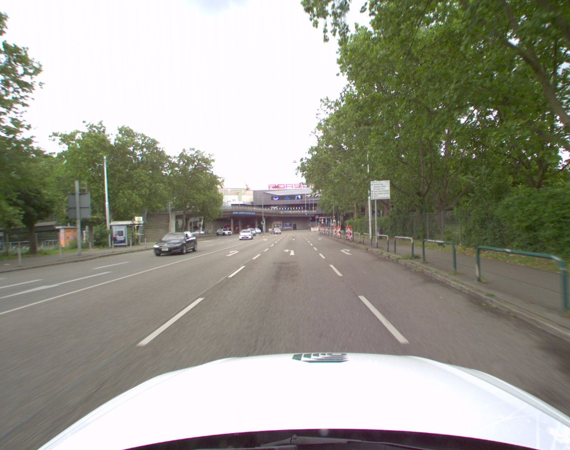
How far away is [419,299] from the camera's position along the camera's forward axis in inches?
260

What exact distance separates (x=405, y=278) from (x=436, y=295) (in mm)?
2318

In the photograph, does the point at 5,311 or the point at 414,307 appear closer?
the point at 414,307

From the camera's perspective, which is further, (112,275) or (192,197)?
(192,197)

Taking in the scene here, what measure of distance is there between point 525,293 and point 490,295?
71cm

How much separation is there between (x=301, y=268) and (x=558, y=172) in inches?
706

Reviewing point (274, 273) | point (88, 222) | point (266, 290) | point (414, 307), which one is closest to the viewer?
point (414, 307)

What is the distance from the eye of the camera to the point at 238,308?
6375mm

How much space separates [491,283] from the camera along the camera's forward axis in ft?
24.0

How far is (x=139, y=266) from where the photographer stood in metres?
14.9

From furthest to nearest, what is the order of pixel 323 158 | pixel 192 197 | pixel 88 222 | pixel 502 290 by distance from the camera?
pixel 192 197
pixel 88 222
pixel 323 158
pixel 502 290

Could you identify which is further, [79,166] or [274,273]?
[79,166]

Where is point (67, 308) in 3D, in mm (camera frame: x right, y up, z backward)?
(-4208, -1609, -6951)

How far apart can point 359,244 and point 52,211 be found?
71.8ft

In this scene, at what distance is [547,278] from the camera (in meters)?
7.33

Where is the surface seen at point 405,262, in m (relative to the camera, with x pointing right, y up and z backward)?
(4.90, -1.50, -13.00)

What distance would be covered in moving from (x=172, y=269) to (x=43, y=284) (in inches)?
147

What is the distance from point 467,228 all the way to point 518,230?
4.66m

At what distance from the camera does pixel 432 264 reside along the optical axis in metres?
11.4

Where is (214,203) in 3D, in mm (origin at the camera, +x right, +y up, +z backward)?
(-12414, 3835, -61263)

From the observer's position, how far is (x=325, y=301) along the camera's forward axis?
22.0ft

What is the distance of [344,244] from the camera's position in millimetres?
27971

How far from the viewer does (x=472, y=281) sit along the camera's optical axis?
774 cm
